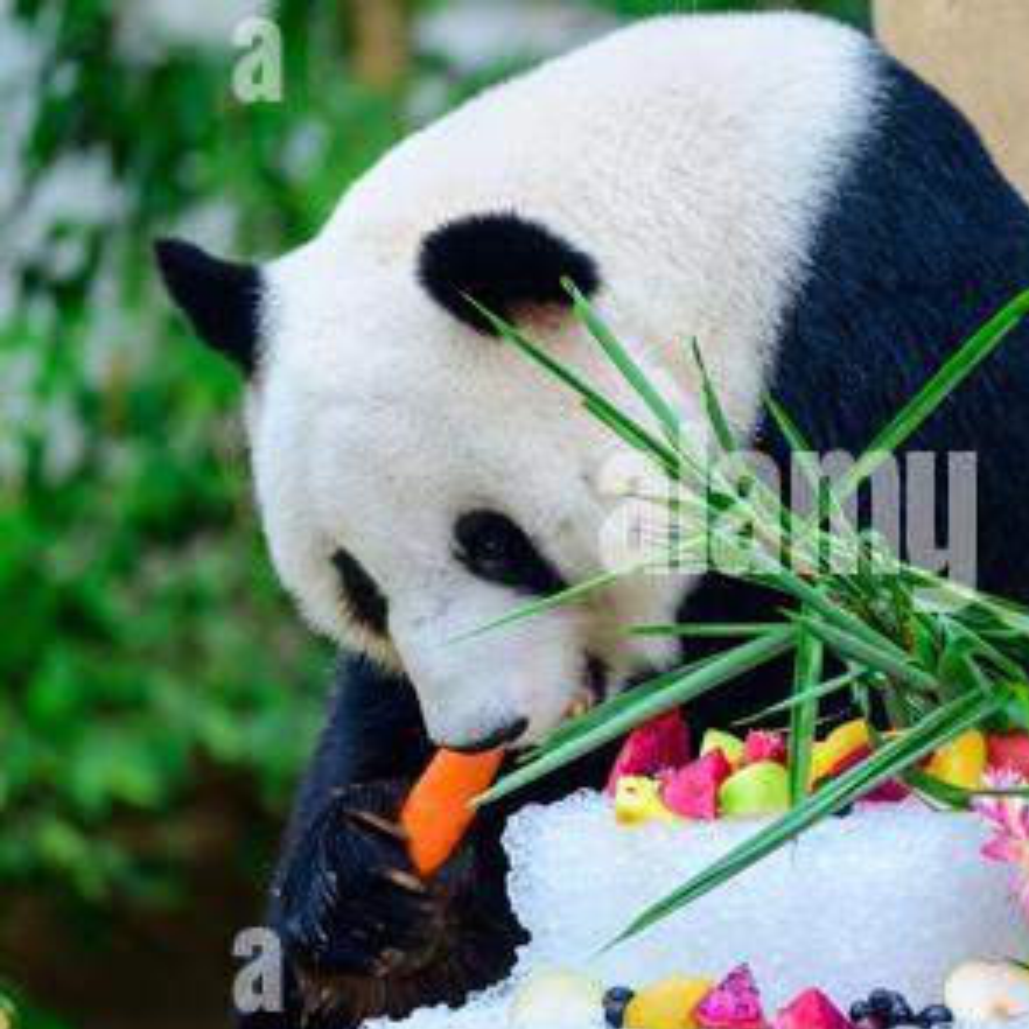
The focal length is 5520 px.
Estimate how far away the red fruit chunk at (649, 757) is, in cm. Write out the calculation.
Opposite edges: (608, 775), (692, 740)
True size ≈ 5.5 cm
Size in pixels = sqrt((692 - 608)^2 + (775 - 740)^2) = 91 px
Depth = focal length * true size / size in pixels = 5520 * 5.5 / 91 = 333.6 cm
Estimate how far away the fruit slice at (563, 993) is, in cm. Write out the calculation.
Opposite edges: (511, 996), (604, 996)
True size ≈ 5.3 cm
Size in pixels = 604 - 511 = 93 px
Depth = focal length * true size / size in pixels = 5520 * 5.3 / 93 = 314.6 cm
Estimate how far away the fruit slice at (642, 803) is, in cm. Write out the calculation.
Opposite edges: (614, 815), (676, 815)
True size ≈ 3.6 cm
Size in pixels = 676 - 614 = 62 px
Depth = focal length * true size / size in pixels = 5520 * 3.6 / 62 = 320.5 cm
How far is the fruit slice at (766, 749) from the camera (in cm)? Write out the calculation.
Opposite edges: (743, 747), (789, 747)
True size ≈ 2.7 cm
Size in pixels = 789 - 743 = 46 px
Depth = focal length * true size / size in pixels = 5520 * 2.7 / 46 = 324.0 cm
